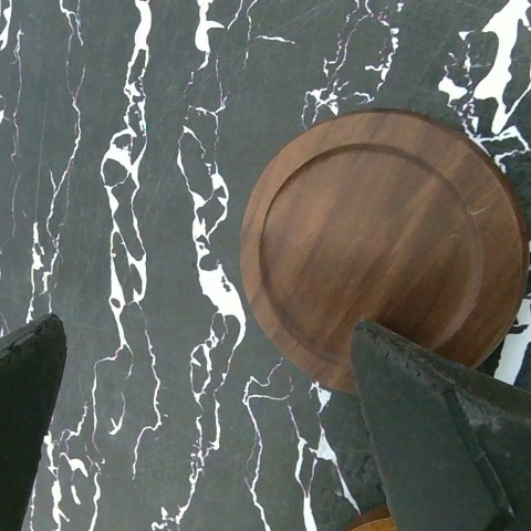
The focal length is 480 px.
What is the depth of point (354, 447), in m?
0.17
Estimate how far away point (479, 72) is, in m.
0.13
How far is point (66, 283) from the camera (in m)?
0.25
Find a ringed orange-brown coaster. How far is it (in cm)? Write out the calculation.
Location: (386, 242)
Opposite edges: (242, 278), (520, 215)
Size in the image = √((520 − 242)² + (278 − 215)²) = 285 px
Physical size ≈ 8.7 cm
Distance = focal length × physical size ÷ size in the image = 480 × 8.7 ÷ 285 = 14.7 cm
